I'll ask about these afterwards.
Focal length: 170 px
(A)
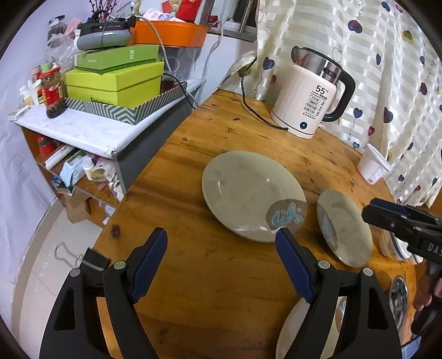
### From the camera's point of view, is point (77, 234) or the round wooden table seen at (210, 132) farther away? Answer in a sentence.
When the round wooden table seen at (210, 132) and point (77, 234) are compared by camera distance, the farther is point (77, 234).

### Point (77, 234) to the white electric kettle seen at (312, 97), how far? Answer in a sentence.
The real-world distance between point (77, 234) and the white electric kettle seen at (312, 97) is approximately 1175mm.

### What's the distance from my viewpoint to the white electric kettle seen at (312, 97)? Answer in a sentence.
In this image, the depth of the white electric kettle seen at (312, 97) is roughly 329mm.

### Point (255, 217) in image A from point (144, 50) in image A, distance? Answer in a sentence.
From point (255, 217) in image A to point (144, 50) in image A it is 393mm.

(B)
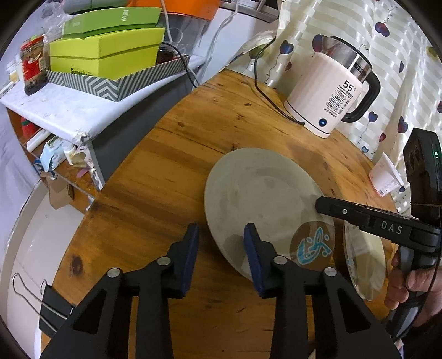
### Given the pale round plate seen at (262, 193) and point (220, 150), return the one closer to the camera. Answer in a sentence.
Of point (220, 150) and the pale round plate seen at (262, 193), the one nearer the lens is the pale round plate seen at (262, 193).

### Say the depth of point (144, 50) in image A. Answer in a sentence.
Point (144, 50) in image A has a depth from the camera of 254mm.

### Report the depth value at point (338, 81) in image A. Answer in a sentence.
In camera coordinates, point (338, 81) in image A has a depth of 309mm.

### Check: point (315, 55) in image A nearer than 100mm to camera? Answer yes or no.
no

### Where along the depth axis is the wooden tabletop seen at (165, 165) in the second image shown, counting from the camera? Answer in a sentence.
The z-distance from the camera to the wooden tabletop seen at (165, 165) in the second image shown is 159mm.

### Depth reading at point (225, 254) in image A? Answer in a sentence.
From where the picture was taken, point (225, 254) in image A is about 173mm away.

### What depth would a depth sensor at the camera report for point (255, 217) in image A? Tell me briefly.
The depth of point (255, 217) in image A is 201mm.

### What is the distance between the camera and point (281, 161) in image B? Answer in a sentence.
The photo places point (281, 161) in image B at a depth of 189mm.

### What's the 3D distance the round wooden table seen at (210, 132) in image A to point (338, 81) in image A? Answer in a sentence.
Between the round wooden table seen at (210, 132) in image A and point (338, 81) in image A, the distance is 382mm.

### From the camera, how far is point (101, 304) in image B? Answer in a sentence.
Looking through the camera, point (101, 304) in image B is about 46mm away.

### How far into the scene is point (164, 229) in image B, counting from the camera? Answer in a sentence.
The photo places point (164, 229) in image B at a depth of 125mm.

